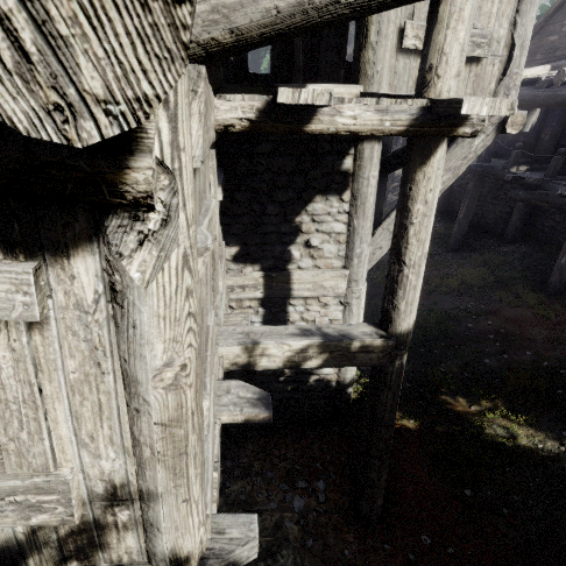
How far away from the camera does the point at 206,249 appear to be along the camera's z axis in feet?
7.16

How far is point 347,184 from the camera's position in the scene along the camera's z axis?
6323 millimetres

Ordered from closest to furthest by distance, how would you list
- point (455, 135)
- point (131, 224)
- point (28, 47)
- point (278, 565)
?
point (28, 47), point (131, 224), point (455, 135), point (278, 565)

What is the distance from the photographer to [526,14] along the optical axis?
5746 mm

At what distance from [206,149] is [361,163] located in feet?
14.7

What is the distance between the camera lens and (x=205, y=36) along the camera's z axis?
323cm

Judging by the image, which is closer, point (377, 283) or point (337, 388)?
point (337, 388)

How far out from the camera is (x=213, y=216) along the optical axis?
123 inches

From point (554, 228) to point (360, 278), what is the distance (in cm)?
1010

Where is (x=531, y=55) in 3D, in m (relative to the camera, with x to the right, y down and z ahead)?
(9.18, -8.45, 14.87)

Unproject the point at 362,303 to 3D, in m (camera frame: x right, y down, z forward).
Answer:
(1.48, 0.40, 7.20)

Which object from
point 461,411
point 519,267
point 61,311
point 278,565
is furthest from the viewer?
point 519,267

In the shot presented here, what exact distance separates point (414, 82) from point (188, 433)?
6.10 metres

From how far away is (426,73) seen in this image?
3844 millimetres

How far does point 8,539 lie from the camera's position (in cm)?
211

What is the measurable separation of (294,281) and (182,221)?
523 cm

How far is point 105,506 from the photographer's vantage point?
2108 millimetres

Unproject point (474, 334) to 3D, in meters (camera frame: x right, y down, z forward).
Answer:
(4.68, 1.30, 9.55)

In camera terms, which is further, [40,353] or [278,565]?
[278,565]

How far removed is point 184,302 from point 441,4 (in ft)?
12.3

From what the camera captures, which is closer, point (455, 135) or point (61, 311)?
point (61, 311)

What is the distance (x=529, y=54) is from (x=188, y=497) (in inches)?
743

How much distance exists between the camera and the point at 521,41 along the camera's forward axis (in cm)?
587
